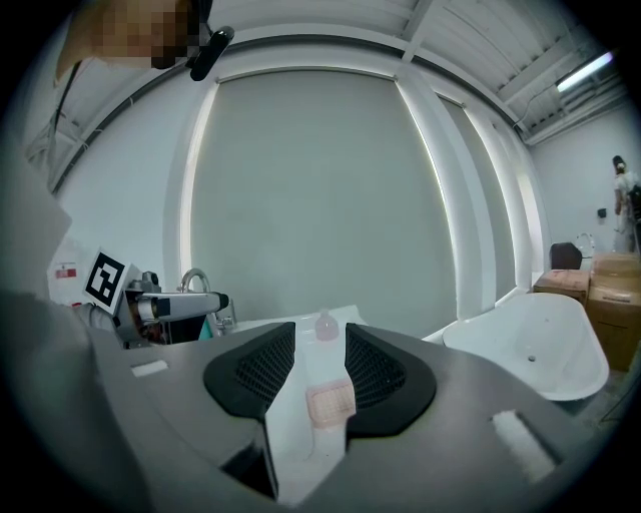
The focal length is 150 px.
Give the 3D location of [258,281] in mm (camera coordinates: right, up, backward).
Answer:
(-277, -129, -643)

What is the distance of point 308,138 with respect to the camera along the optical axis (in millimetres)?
707

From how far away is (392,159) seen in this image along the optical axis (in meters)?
0.756

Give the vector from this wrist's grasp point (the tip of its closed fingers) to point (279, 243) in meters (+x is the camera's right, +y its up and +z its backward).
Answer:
(-0.176, 0.090, -0.557)

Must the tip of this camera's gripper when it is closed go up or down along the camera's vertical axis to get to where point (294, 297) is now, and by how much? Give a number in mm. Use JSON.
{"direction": "down", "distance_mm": 149}

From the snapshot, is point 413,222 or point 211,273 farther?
point 413,222

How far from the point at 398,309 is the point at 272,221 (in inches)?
30.00

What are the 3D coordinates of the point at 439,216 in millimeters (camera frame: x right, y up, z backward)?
(723, 215, -773)

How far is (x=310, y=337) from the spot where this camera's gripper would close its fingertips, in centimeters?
44.1

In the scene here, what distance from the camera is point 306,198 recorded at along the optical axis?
688 mm

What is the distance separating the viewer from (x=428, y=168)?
78.6cm

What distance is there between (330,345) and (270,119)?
3.734 ft

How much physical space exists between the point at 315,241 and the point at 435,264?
0.697m

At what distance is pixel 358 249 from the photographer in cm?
70.4

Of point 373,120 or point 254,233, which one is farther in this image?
point 373,120

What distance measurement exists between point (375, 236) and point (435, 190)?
0.554m

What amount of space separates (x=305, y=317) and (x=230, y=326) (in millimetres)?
272

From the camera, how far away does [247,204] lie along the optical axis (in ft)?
2.152

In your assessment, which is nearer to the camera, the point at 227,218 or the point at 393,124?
the point at 227,218

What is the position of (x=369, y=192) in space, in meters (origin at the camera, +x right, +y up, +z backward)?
(0.248, 0.304, -0.726)

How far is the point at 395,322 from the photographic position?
0.708 m

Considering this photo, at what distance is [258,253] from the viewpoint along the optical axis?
25.60 inches

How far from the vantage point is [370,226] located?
0.717m

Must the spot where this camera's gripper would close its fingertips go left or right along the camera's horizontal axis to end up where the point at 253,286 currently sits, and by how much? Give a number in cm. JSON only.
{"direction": "left", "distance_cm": 29.3}

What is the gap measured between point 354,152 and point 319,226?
1.535 feet
